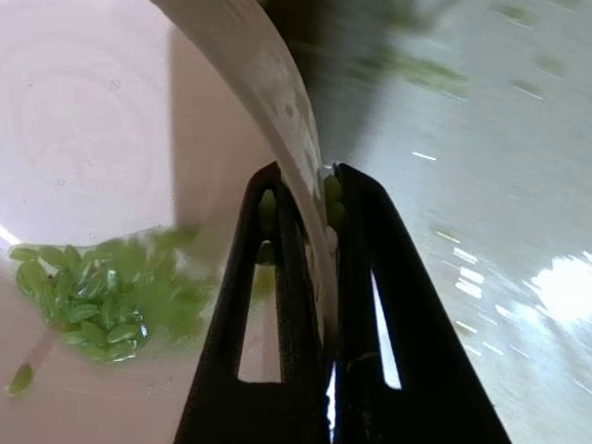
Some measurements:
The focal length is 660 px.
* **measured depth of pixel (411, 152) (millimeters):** 432
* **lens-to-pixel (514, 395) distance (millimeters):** 447
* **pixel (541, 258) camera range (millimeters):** 418
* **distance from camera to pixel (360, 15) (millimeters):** 420
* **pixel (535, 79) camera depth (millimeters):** 397
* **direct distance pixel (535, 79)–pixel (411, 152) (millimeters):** 84
